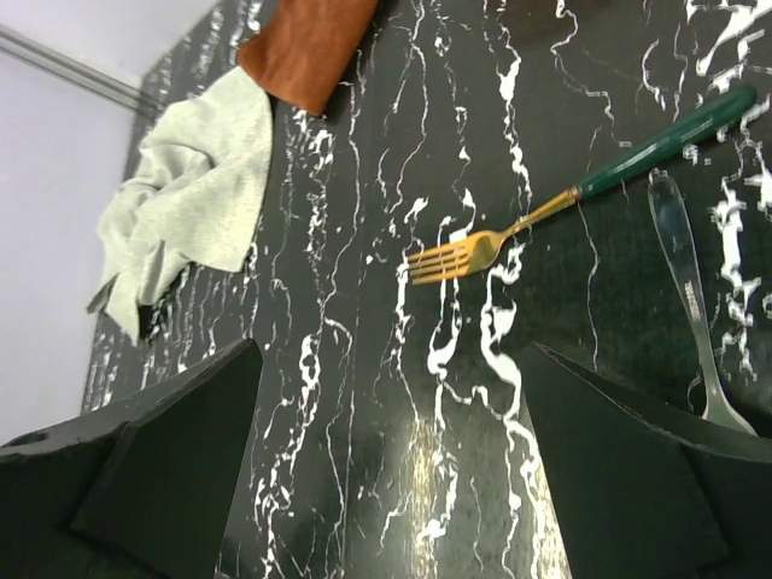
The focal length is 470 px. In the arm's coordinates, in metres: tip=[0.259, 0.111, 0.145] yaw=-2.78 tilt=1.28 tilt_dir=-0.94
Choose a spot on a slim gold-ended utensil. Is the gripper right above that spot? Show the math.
Slim gold-ended utensil: pixel (467, 256)
Spot straight below the gripper: (558, 388)
Offset right in the image ≈ -0.045 m
Offset up in the image ≈ 0.083 m
Image right, in the arm's axes = (cos(yaw), sin(yaw)) = (cos(-2.78), sin(-2.78)) = (-0.935, -0.354)
Image up, in the arm's axes = (-sin(yaw), cos(yaw)) = (0.354, -0.935)
Move = offset right × image right + offset up × image up = -0.045 × (-0.935, -0.354) + 0.083 × (0.354, -0.935) = (0.071, -0.062) m
Goal = tip + move = (0.259, 0.111) + (0.071, -0.062) = (0.330, 0.049) m
Distance to move = √(0.071² + (-0.062)²) = 0.094 m
Lined up (within 0.02 m)? 0.094 ≥ 0.02, so no
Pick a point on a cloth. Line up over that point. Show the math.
Cloth: pixel (188, 205)
Spot straight below the gripper: (558, 388)
Offset right in the image ≈ -0.351 m
Offset up in the image ≈ 0.210 m
Image right, in the arm's axes = (cos(yaw), sin(yaw)) = (cos(-2.78), sin(-2.78)) = (-0.935, -0.354)
Image up, in the arm's axes = (-sin(yaw), cos(yaw)) = (0.354, -0.935)
Move = offset right × image right + offset up × image up = -0.351 × (-0.935, -0.354) + 0.210 × (0.354, -0.935) = (0.403, -0.072) m
Goal = tip + move = (0.259, 0.111) + (0.403, -0.072) = (0.662, 0.039) m
Distance to move = √(0.403² + (-0.072)²) = 0.409 m
Lined up before moving (within 0.02 m)? 0.409 ≥ 0.02, so no
